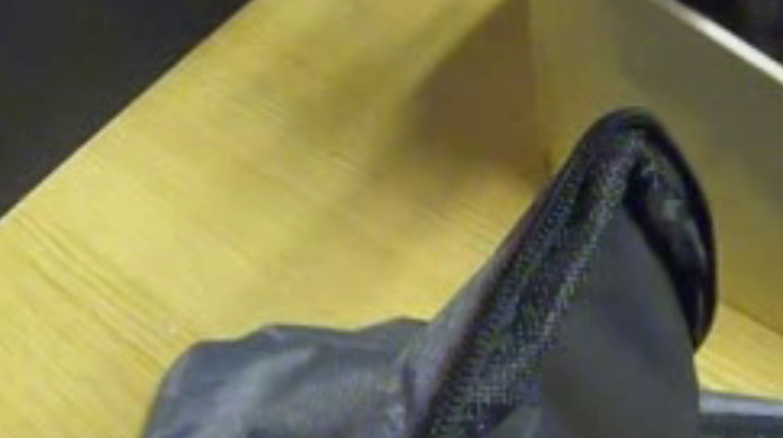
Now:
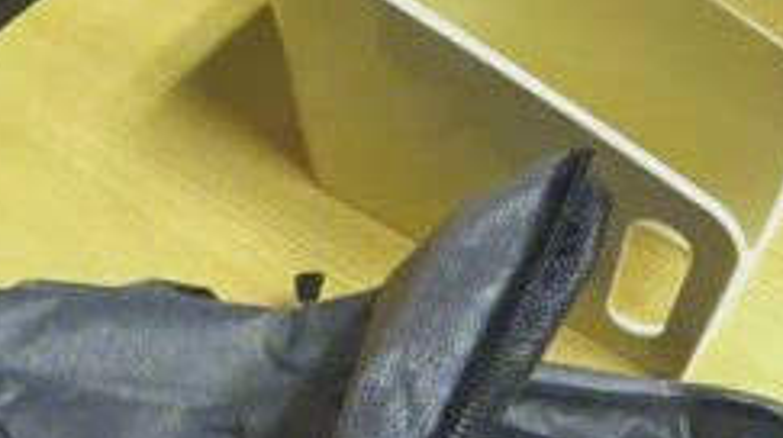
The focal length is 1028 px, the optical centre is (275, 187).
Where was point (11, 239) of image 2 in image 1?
[242, 278]
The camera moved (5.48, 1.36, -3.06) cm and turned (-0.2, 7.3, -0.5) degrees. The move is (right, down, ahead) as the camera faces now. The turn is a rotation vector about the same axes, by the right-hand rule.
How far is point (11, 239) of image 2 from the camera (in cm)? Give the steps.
Match in image 1: (242, 278)
Lens distortion: too large to triangulate
Estimated depth ≈ 51.2 cm
